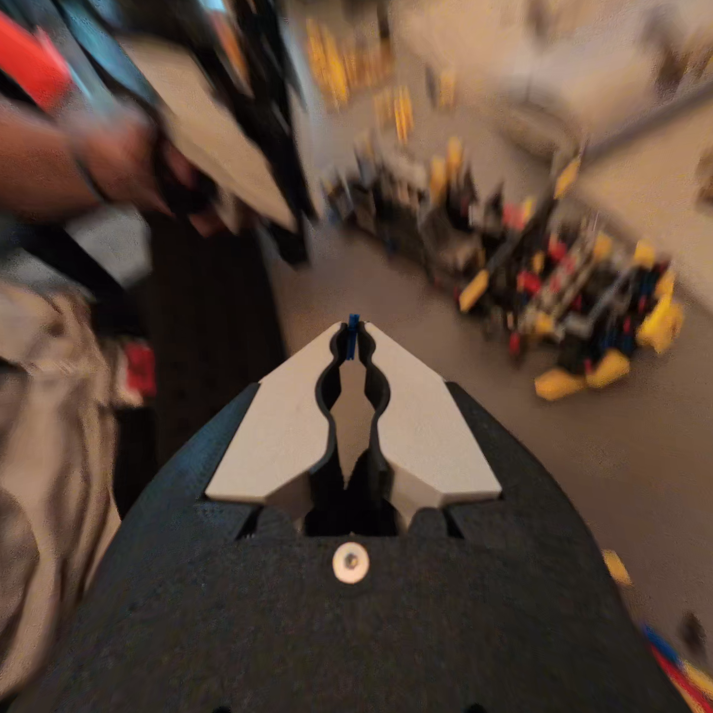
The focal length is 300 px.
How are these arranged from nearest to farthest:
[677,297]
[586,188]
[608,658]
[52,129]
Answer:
[608,658] → [677,297] → [586,188] → [52,129]

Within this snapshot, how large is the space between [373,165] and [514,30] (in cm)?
20.6

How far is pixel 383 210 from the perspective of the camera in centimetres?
24.0

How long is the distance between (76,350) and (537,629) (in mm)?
368

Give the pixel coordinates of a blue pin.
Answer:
[352,335]

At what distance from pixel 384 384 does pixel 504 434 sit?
0.118 ft

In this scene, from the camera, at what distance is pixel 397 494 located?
0.230 ft

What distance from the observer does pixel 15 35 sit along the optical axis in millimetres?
1567

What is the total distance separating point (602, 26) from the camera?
245 millimetres

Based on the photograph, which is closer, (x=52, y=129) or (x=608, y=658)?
(x=608, y=658)

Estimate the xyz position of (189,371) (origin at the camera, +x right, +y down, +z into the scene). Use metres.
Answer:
(-0.123, 0.011, 0.220)

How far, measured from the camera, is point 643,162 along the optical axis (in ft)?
0.722

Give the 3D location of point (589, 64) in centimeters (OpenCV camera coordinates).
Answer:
(16.7, -20.9, 21.4)

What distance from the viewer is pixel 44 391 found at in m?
0.244

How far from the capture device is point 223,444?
0.075m

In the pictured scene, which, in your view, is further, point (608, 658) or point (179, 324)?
point (179, 324)

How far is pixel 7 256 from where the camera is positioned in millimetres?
366

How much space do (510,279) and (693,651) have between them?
21.2cm
